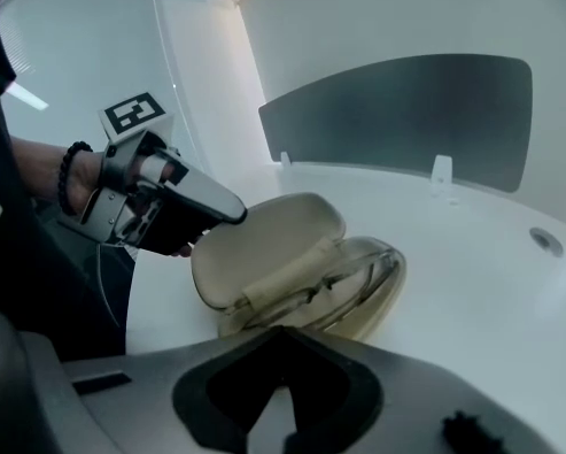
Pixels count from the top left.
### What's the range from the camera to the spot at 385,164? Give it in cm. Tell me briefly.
The estimated depth of the spot at 385,164 from the camera is 38.1cm.

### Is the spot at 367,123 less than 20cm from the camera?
no

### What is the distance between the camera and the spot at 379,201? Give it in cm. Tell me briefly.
From the viewpoint of this photo, the spot at 379,201 is 28.4cm away.

